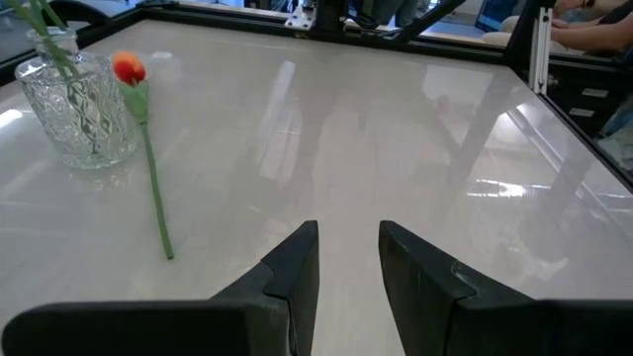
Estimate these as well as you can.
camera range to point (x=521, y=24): 0.585 m
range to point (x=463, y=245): 0.269 m
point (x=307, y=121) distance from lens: 0.399 m
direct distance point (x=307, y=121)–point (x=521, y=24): 0.482 m
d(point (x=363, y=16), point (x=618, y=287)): 0.587 m
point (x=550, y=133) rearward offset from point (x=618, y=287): 0.187 m
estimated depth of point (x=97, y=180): 0.283 m
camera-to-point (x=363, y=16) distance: 0.639 m
